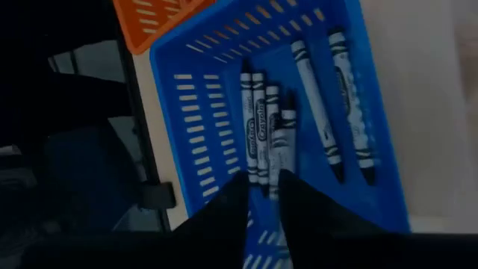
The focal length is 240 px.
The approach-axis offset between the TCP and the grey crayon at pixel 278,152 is 2 in.
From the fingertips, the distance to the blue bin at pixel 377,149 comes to 2 in.
